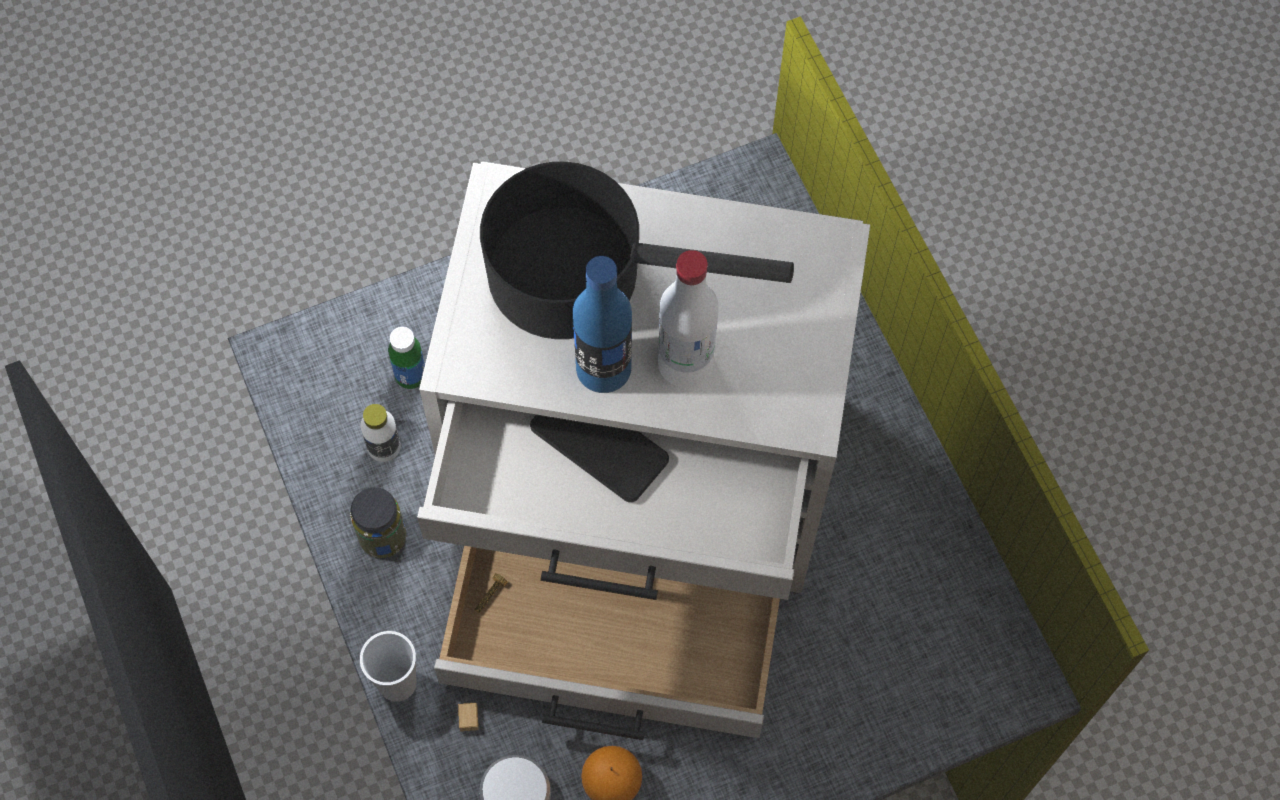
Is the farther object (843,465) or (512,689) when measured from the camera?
(843,465)

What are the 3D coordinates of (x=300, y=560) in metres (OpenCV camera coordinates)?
(-0.577, 0.273, 3.413)

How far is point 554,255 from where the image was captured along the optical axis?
2.218 m

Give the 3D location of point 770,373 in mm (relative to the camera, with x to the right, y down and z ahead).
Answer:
(141, -29, 2167)

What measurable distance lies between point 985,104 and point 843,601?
5.021ft

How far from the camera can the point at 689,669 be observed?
2490 mm

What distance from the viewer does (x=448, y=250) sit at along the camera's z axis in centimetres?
365.2

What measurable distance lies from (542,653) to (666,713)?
18.1 centimetres

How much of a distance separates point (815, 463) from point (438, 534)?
422 millimetres

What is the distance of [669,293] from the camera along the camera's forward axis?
2.022 meters

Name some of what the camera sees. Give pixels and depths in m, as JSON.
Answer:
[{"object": "bottle", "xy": [602, 329], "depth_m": 2.021}, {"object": "cup", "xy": [390, 664], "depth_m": 2.495}]

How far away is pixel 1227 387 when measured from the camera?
3.553 metres

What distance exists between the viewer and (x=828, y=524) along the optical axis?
258.9cm

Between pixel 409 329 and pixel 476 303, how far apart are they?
0.390 metres

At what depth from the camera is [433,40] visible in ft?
12.574

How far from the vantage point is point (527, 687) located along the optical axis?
2428 mm

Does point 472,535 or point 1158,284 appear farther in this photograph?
point 1158,284
